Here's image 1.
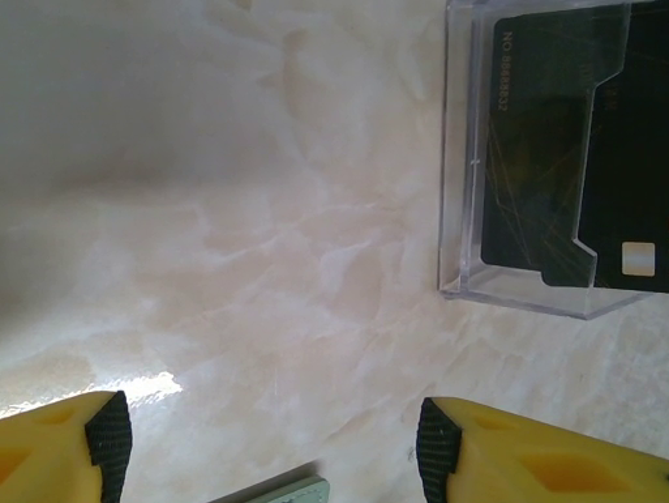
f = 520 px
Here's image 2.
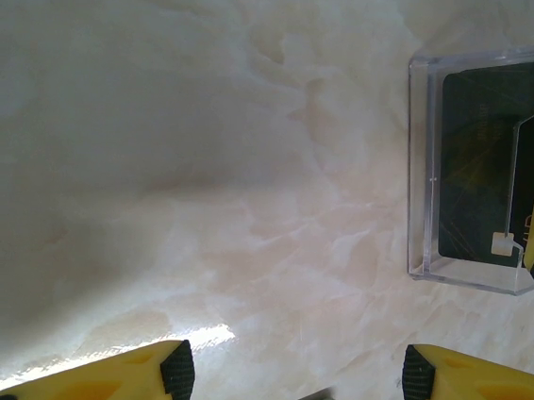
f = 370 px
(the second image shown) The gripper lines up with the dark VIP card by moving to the right.
